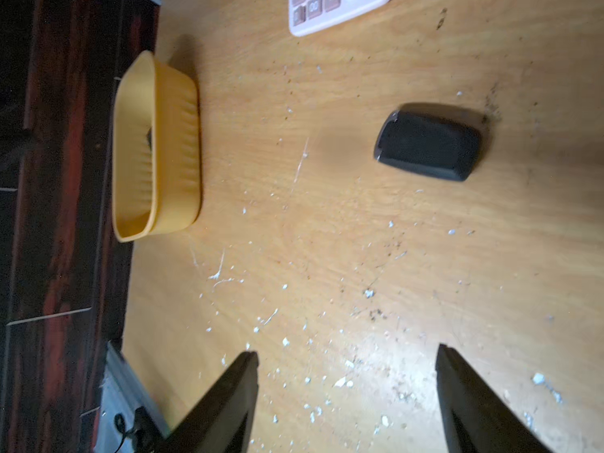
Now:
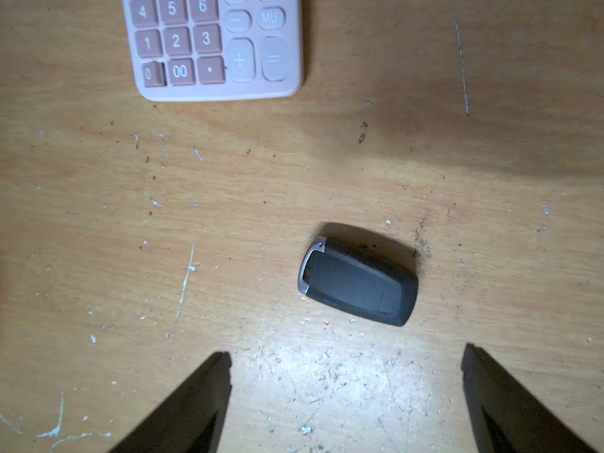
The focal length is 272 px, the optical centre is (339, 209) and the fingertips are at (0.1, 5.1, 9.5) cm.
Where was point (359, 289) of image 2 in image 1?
[422, 146]
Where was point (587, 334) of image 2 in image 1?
out of view
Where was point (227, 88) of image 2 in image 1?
[341, 10]
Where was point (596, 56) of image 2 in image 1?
out of view
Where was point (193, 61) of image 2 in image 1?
out of view
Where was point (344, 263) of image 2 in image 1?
[410, 125]
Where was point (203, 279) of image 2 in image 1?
[311, 163]
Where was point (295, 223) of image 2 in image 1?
[379, 108]
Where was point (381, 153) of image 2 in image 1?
[457, 31]
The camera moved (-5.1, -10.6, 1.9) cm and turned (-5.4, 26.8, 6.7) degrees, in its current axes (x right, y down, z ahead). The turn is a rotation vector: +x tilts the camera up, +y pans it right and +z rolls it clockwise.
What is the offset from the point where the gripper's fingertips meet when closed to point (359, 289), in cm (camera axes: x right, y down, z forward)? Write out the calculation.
Match in image 1: (422, 146)
Lens distortion: small
Without the rotation = (422, 146) rotated by (5.4, -26.8, -6.7) degrees = (283, 118)
Disparity in y = 118 − 289 = -171 px
Pixels from centre = 118 − 209 = -91 px
Depth = (focal length × move down − pixels from centre × move ahead) ÷ disparity = (272 × (-10.6) − (-91) × 1.9) ÷ (-171) = (-2883.2 − (-172.9)) ÷ (-171) = -2710.3 ÷ (-171) = 15.8 cm
Right of the camera ≈ 1.2 cm
Down from the camera ≈ 4.3 cm
Offset = (right, down, depth) − fingertips = (1.2, 4.3, 15.8) − (0.1, 5.1, 9.5) = (1.1, -0.8, 6.3) cm
If I closed now, would that point be between the fingertips? no
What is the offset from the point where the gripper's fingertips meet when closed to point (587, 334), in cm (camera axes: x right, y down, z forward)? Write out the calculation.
Match in image 1: out of view, so can't triangulate
Estimated depth ≈ 16.3 cm
Right of the camera ≈ 14.9 cm
Down from the camera ≈ 7.0 cm
Offset = (right, down, depth) − fingertips = (14.9, 7.0, 16.3) − (0.1, 5.1, 9.5) = (14.8, 1.9, 6.8) cm
If I closed now, would that point be between the fingertips? no
